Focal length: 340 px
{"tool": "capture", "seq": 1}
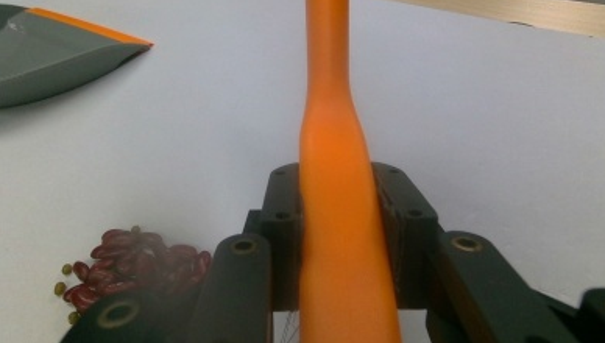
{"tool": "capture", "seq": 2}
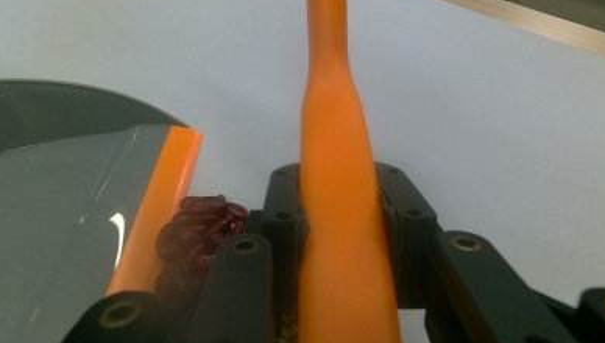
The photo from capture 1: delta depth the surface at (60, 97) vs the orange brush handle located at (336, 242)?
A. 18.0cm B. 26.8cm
A
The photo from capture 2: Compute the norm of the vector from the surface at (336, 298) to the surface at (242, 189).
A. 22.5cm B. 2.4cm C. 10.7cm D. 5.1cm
C
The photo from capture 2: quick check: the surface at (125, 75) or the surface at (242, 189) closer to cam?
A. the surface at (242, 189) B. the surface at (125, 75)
A
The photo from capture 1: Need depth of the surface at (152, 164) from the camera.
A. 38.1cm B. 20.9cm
B
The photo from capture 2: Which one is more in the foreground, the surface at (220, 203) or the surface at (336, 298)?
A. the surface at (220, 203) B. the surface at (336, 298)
B
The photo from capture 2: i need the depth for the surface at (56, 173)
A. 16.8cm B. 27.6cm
A
